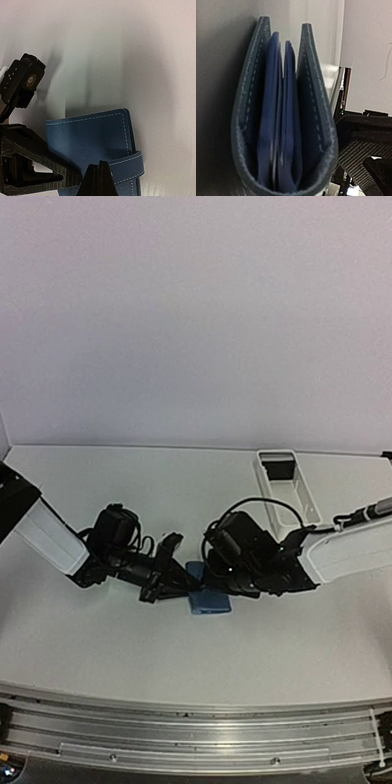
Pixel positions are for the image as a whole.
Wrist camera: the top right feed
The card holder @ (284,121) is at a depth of 61 mm.
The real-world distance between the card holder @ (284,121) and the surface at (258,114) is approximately 9 mm.
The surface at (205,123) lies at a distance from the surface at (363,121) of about 69 mm.
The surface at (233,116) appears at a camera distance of 55 mm.
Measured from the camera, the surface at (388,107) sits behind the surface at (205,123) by 664 mm.
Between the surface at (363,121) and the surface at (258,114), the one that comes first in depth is the surface at (258,114).
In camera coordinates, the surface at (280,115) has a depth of 63 mm.
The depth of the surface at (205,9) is 58 mm.
